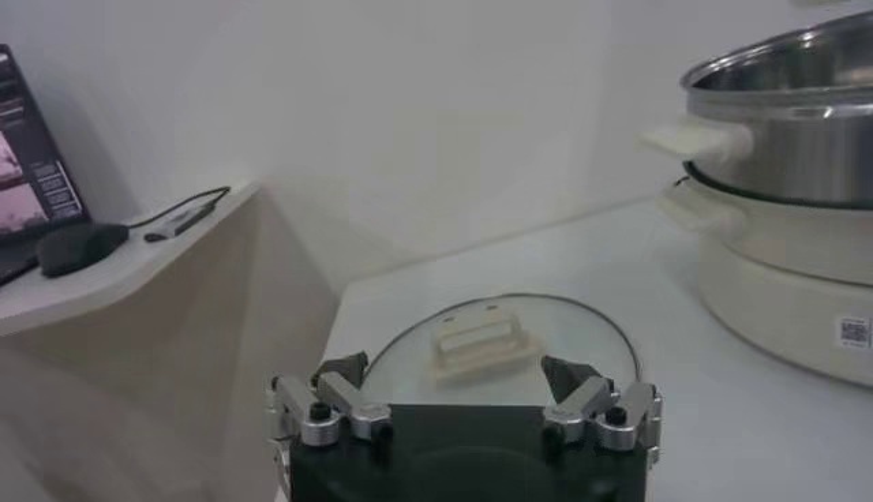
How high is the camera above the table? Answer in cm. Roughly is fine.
31
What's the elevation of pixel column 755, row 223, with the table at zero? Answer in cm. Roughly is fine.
13
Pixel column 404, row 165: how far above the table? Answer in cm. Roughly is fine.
16
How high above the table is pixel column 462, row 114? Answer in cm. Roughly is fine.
20
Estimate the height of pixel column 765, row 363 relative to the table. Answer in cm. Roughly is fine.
0
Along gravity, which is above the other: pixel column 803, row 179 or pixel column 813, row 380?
pixel column 803, row 179
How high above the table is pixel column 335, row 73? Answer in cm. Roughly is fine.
31
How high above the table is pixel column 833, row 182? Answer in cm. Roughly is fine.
17
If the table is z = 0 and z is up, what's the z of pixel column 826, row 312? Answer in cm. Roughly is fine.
7
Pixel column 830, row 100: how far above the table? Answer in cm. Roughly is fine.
22
